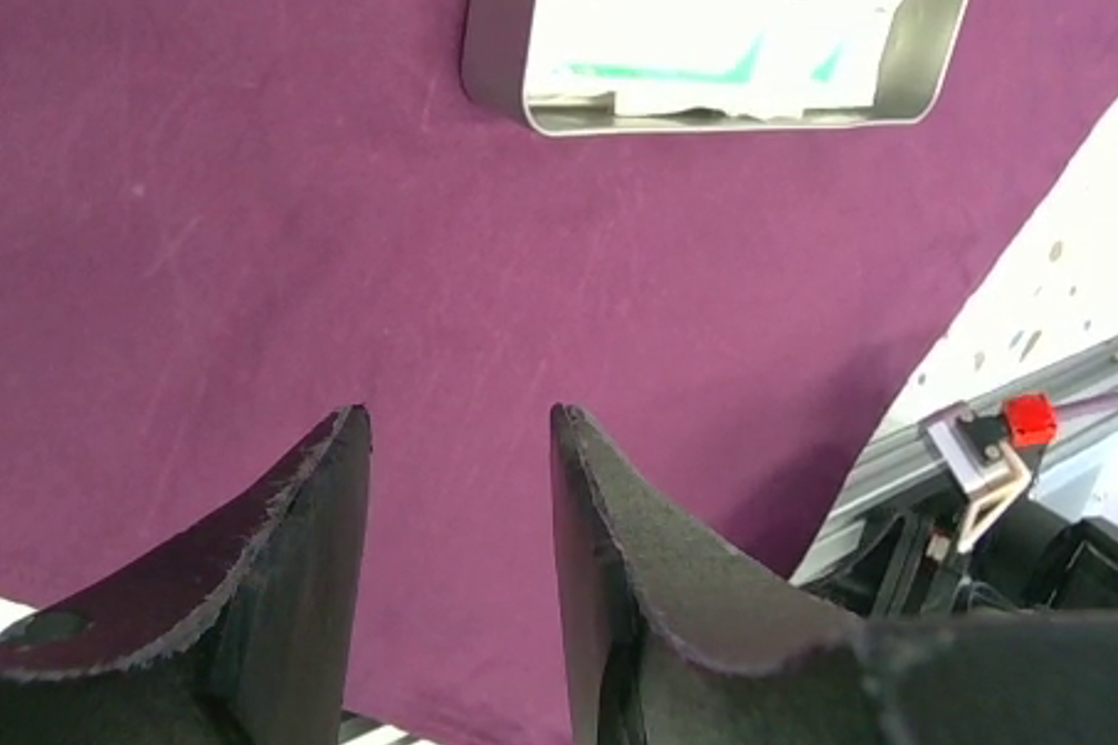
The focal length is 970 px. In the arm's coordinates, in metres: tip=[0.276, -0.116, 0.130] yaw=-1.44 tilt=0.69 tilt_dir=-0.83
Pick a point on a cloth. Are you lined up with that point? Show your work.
Cloth: pixel (112, 178)
Spot straight below the gripper: (205, 175)
Error right in the picture ≈ -0.021 m
Error up in the picture ≈ 0.004 m
Picture right, in the arm's axes = (cos(yaw), sin(yaw)) = (cos(-1.44), sin(-1.44)) = (0.130, -0.991)
Picture up, in the arm's axes = (-sin(yaw), cos(yaw)) = (0.991, 0.130)
Move = error right × picture right + error up × picture up = -0.021 × (0.130, -0.991) + 0.004 × (0.991, 0.130) = (0.001, 0.021) m
New position = tip + move = (0.276, -0.116) + (0.001, 0.021) = (0.277, -0.095) m
Length of the move = √(0.001² + 0.021²) = 0.021 m
Lined up (within 0.02 m)? 0.021 ≥ 0.02, so no
